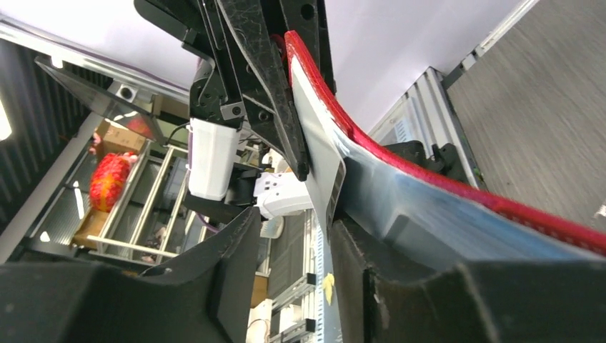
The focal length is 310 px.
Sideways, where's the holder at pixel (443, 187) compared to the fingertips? The arm's lateral step to align the jaws with the holder at pixel (443, 187) is 42 mm right.
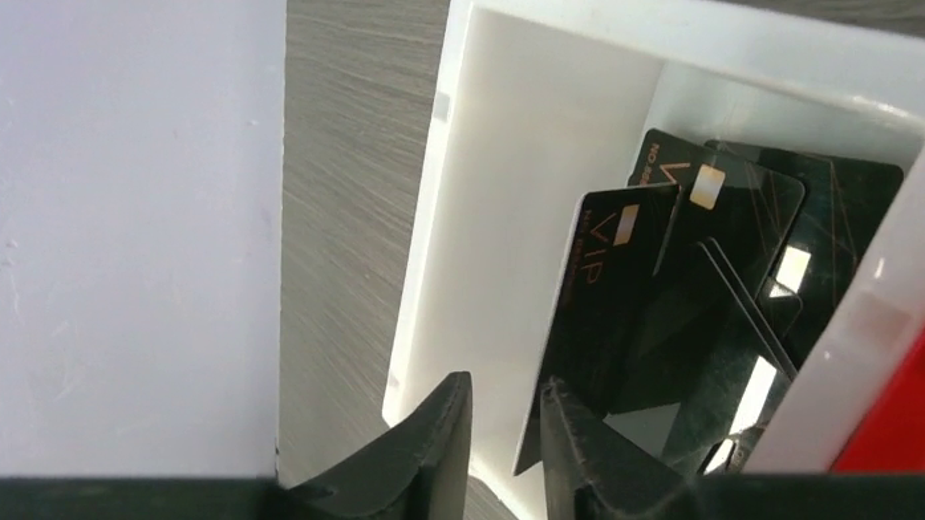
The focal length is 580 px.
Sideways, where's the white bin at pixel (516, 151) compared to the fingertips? The arm's lateral step to align the jaws with the white bin at pixel (516, 151) is 4 mm right.
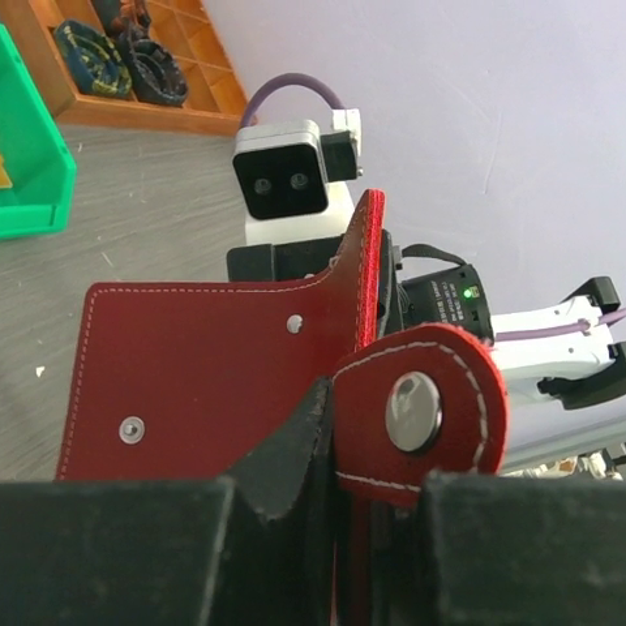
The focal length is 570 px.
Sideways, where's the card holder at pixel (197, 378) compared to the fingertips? The arm's lateral step to align the jaws with the card holder at pixel (197, 378) is 50 mm left.
